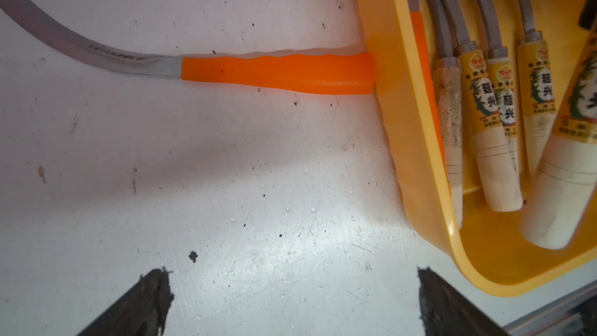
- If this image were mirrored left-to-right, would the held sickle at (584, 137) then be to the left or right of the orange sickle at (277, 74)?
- Left.
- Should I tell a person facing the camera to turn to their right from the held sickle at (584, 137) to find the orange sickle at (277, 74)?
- Yes.
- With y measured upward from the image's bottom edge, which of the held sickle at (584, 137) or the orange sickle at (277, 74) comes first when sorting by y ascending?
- The held sickle.
